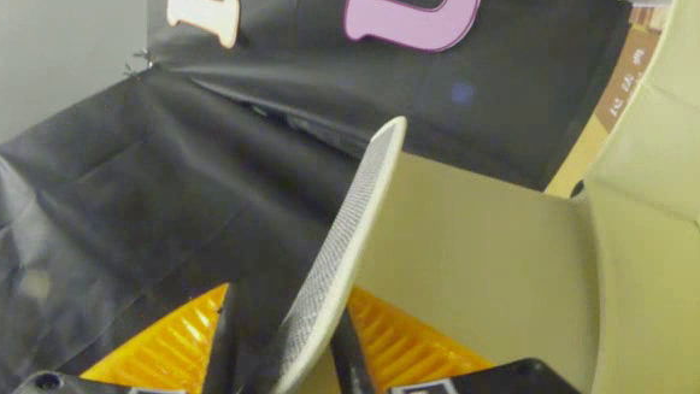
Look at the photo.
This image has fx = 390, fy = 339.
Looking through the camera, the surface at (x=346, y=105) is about 1.049 m away.
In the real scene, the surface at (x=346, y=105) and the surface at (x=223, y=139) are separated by 0.366 m, point to point.
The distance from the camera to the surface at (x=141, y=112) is 1.104 m.
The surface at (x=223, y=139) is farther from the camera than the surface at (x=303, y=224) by 0.164 m.
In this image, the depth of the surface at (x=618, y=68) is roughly 0.505 m.
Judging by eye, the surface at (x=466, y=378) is 0.081 m from the camera.
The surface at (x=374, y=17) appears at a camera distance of 0.861 m.
